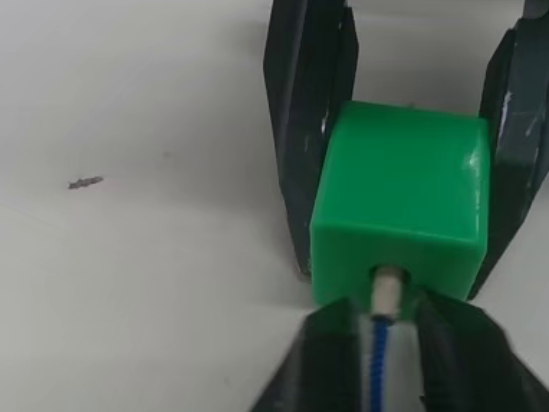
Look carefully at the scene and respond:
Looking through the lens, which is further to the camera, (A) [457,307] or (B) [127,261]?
(B) [127,261]

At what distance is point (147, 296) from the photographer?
4.71 inches

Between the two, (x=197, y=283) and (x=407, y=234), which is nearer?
(x=407, y=234)

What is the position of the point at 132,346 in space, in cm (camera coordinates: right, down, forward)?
(-2.8, 2.8, 11.2)

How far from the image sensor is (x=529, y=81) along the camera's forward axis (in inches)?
3.98

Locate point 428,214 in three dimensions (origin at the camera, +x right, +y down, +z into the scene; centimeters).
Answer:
(2.5, 0.1, 9.1)

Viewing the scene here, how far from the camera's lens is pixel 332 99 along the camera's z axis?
11.0 centimetres

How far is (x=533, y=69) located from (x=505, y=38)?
0.035ft

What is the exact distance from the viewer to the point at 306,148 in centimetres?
10.8

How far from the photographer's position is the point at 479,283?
10.9 centimetres

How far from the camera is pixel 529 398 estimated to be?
0.211 ft

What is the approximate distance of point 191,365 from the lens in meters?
0.11

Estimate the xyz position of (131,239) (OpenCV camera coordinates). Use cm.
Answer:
(-3.1, 0.8, 13.0)

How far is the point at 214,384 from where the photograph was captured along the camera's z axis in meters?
0.11

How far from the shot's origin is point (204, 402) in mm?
103

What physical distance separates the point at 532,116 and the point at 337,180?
39mm

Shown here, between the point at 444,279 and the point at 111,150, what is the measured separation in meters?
0.09

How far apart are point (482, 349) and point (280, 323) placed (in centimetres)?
4.9

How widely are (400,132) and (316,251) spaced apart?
2.7 cm

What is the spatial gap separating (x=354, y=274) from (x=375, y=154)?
0.02 metres
